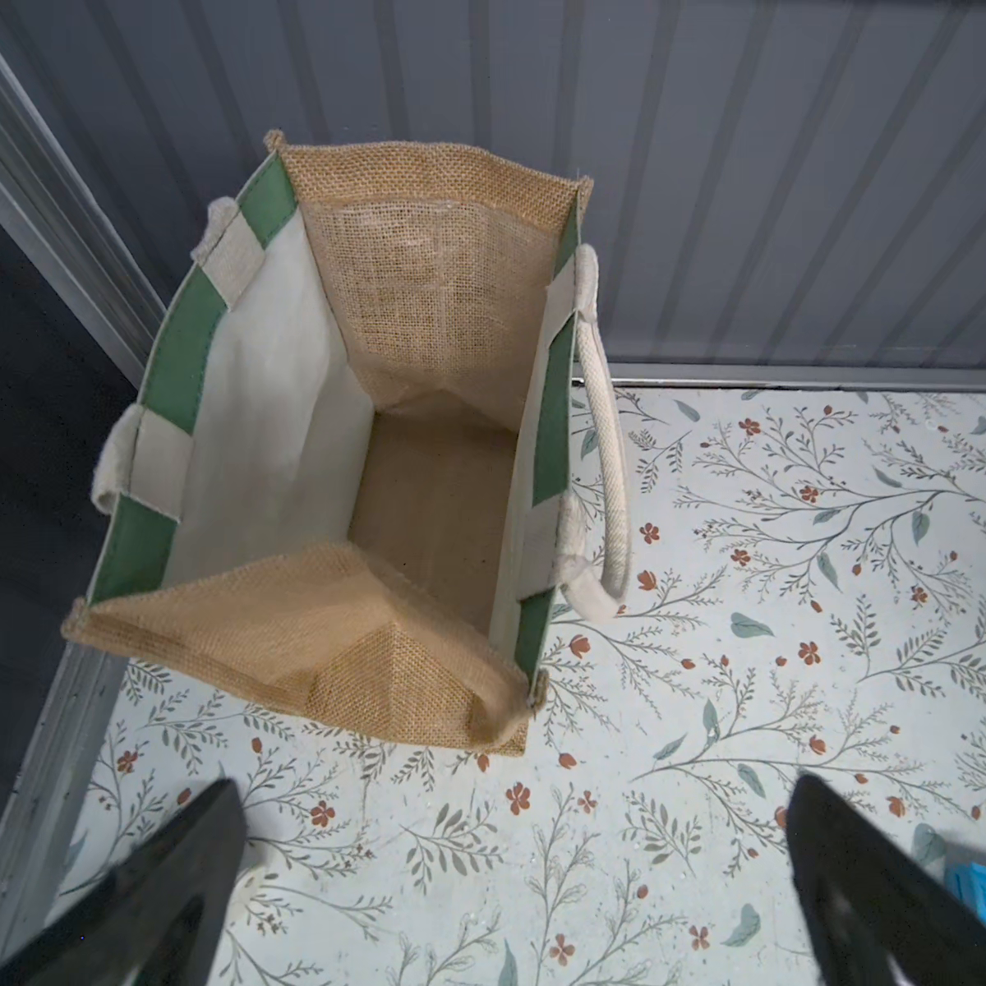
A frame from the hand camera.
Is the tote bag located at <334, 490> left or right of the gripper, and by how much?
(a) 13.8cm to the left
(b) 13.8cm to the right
(a) 13.8cm to the left

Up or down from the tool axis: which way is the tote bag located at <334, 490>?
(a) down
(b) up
(a) down

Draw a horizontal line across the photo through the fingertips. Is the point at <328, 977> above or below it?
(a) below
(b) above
(a) below

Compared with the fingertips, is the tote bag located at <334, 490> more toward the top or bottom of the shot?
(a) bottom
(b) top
(b) top

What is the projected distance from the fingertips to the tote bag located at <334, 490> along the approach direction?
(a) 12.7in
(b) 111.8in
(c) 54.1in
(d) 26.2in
(a) 12.7in

